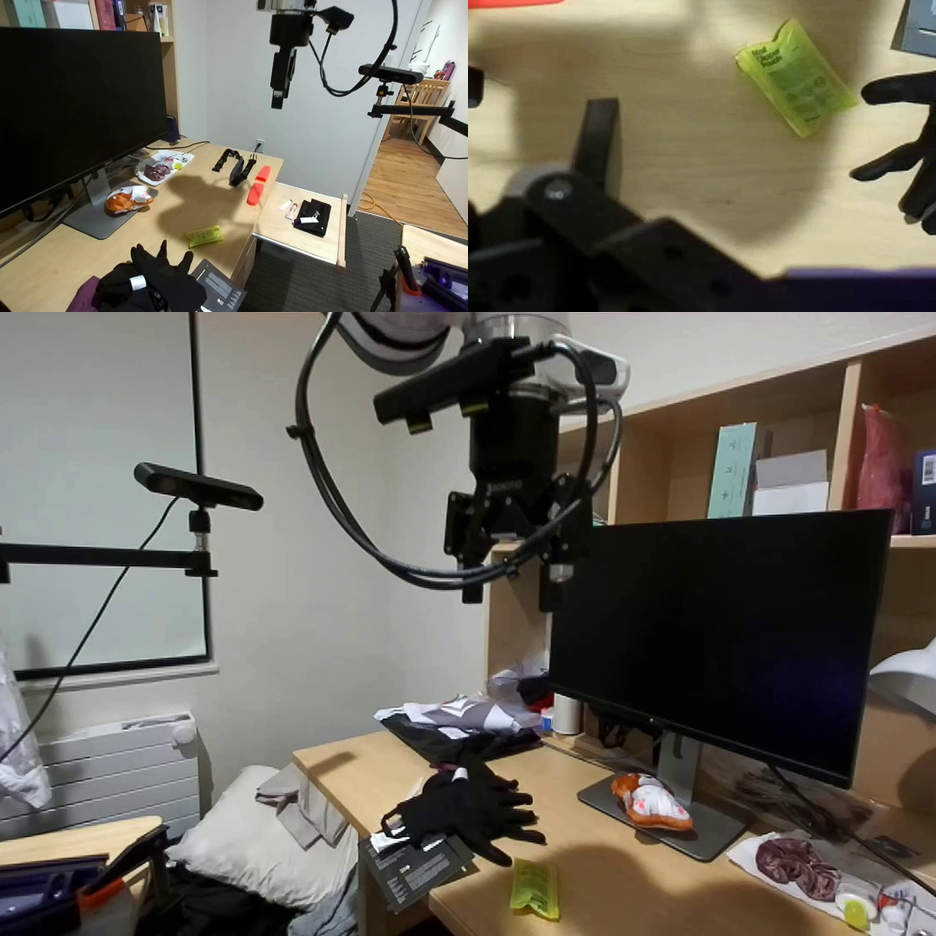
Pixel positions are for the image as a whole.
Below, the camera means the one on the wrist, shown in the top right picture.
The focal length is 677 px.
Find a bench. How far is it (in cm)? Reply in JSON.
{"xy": [677, 140], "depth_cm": 60.2}
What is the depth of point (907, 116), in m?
0.593
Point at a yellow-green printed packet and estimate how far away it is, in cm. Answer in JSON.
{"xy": [797, 80], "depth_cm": 56.3}
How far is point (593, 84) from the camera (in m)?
0.582
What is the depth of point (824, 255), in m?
0.651
